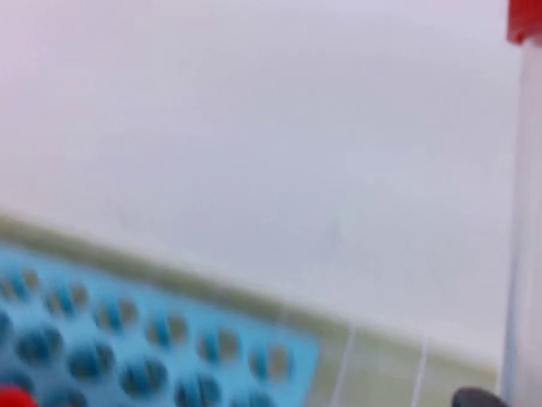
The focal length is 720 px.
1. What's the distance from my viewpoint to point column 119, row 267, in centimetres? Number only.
54.0
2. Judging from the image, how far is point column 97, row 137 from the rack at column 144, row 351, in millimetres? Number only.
146
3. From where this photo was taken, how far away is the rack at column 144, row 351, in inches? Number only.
18.3
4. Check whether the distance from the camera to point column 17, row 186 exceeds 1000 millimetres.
Nope
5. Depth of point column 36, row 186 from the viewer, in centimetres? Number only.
55.2
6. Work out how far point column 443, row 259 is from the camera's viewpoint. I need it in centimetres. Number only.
44.7
